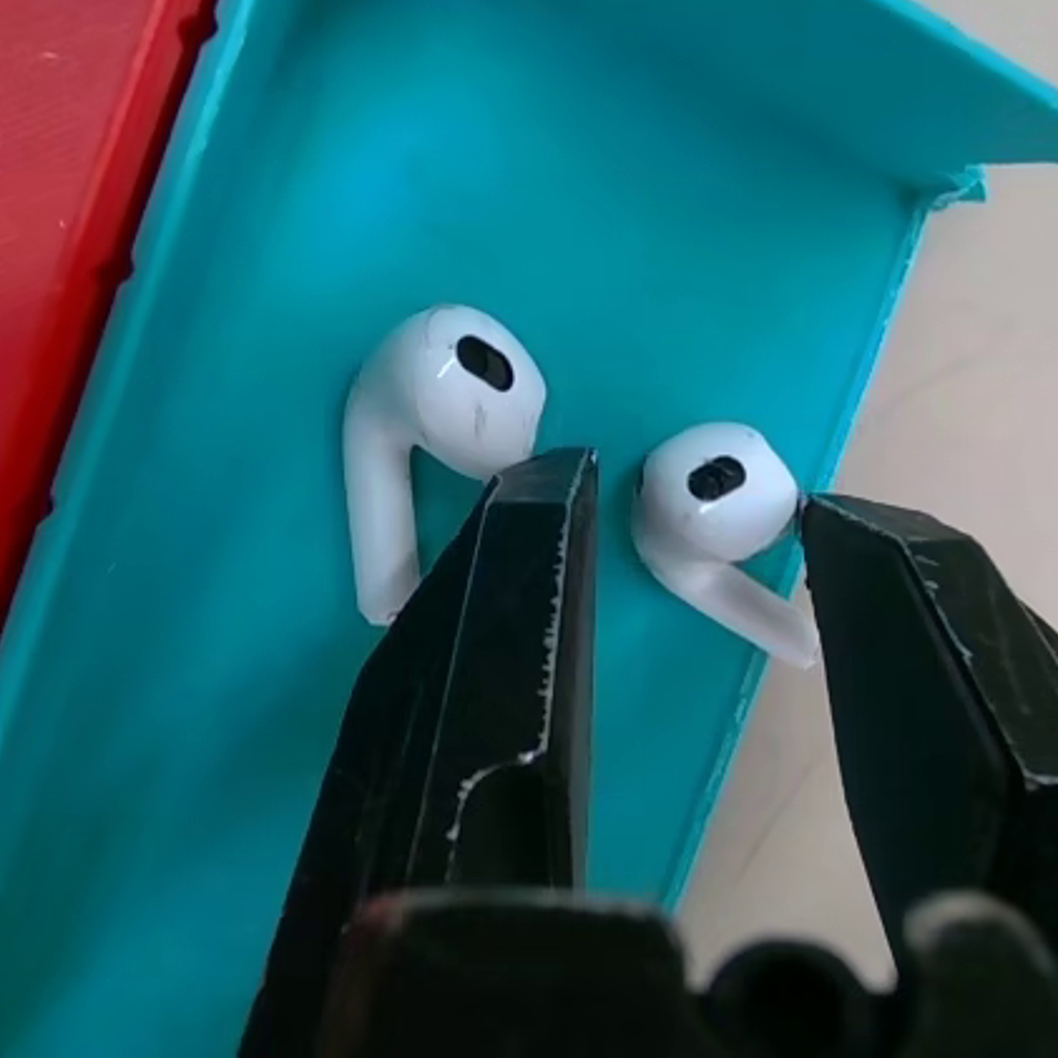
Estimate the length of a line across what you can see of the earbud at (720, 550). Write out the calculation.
Physical span ≈ 2.3 cm
Edge pixels: (703, 424), (731, 629)
Span in pixels = √((731 - 703)² + (629 - 424)²) = 207 px
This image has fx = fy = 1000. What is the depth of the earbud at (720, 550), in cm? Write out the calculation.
Distance = focal length · physical span / span in pixels = 1000 · 2.3 / 207 = 11.1 cm
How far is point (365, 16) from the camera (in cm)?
9.7
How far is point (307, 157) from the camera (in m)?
0.098
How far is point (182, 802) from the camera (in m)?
0.099
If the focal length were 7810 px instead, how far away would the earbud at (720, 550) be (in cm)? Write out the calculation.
Distance = focal length · physical span / span in pixels = 7810 · 2.3 / 207 = 86.8 cm
